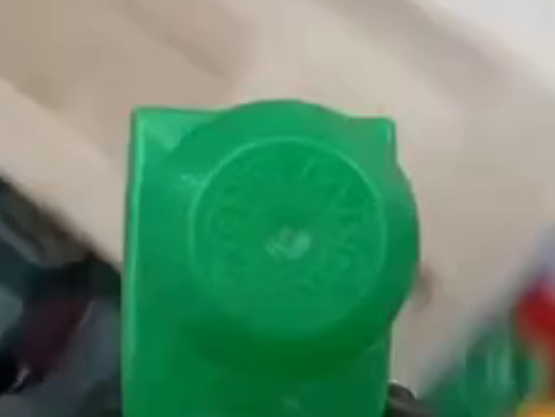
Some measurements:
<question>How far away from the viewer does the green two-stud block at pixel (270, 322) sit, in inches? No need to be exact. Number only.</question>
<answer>3</answer>
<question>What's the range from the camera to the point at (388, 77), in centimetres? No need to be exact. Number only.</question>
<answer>37</answer>
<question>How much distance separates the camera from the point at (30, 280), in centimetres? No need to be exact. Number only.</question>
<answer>38</answer>
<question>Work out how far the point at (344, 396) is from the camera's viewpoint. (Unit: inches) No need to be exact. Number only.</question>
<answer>3</answer>
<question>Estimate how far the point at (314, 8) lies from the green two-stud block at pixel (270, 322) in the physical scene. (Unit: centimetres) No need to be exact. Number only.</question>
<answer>32</answer>
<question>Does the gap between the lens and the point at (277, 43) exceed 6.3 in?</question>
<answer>yes</answer>
